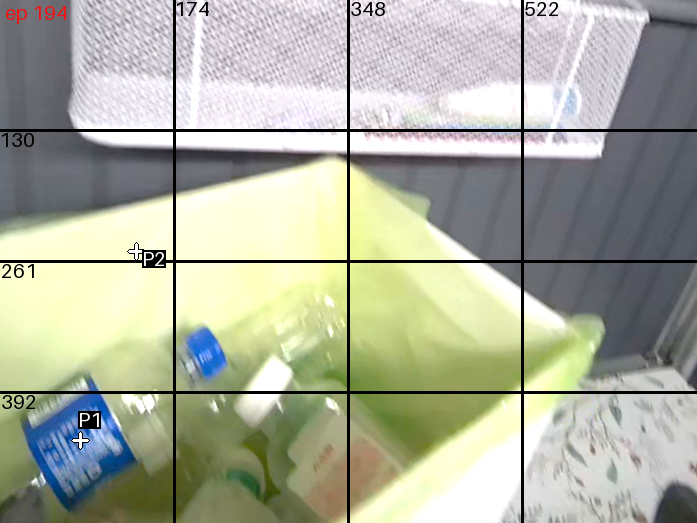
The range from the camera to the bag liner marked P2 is three hundred sixty-six millimetres.
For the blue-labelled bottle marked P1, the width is one hundred two millimetres.
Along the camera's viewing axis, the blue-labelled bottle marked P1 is three hundred thirty-seven millimetres out.
